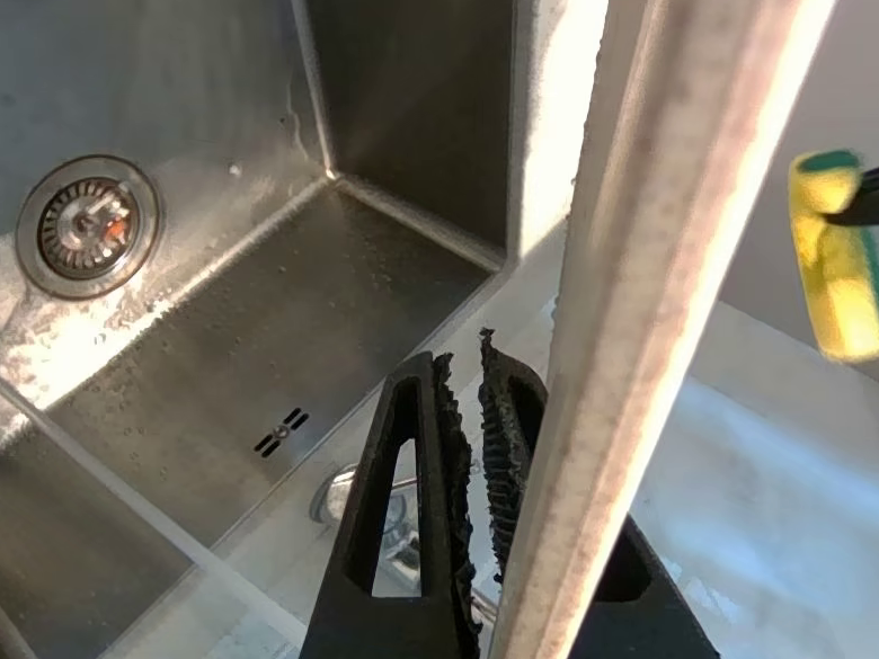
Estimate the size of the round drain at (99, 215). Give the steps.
Actual size ≈ 11.5 cm
Edges: (34, 281), (141, 173)
Apparent size = √((141 - 34)² + (281 - 173)²) = 152 px
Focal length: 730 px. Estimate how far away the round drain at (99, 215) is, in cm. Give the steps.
Distance = focal length × actual size / apparent size = 730 × 11.5 / 152 = 55.2 cm
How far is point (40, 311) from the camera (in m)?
0.55
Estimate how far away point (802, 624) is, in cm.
56.3
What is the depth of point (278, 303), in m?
0.65
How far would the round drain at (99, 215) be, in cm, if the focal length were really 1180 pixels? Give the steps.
Distance = focal length × actual size / apparent size = 1180 × 11.5 / 152 = 89.3 cm
